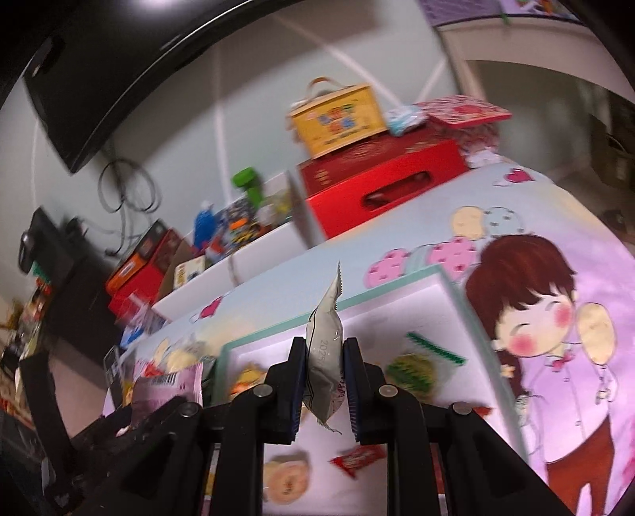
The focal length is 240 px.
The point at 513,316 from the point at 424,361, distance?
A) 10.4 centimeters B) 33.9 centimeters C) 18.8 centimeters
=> A
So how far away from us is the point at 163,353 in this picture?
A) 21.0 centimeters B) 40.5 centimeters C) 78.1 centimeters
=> B
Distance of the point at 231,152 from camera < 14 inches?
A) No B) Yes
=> A
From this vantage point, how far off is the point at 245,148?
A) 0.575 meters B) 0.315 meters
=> A
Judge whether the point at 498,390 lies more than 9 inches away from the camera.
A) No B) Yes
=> A
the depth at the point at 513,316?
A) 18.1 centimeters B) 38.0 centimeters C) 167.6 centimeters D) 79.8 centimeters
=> A
